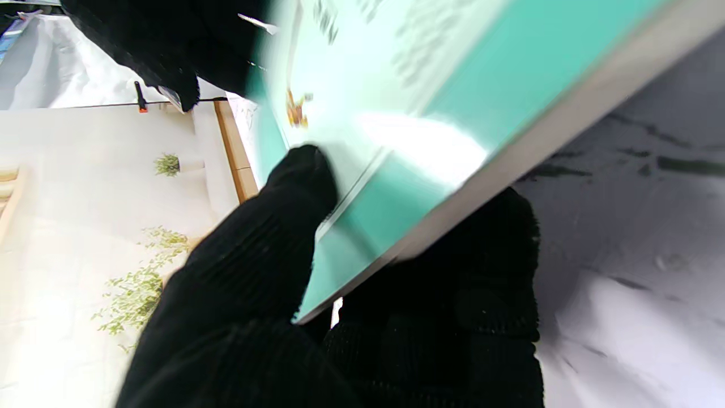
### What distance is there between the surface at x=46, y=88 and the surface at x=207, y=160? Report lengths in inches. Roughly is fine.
70 in.

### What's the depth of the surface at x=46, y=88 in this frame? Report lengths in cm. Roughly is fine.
181 cm.

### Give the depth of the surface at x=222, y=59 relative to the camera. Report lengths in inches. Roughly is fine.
7 in.

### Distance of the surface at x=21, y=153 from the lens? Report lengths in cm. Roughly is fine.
79 cm.

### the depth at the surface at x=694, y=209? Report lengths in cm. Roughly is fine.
6 cm.

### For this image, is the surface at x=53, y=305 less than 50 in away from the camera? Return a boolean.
True

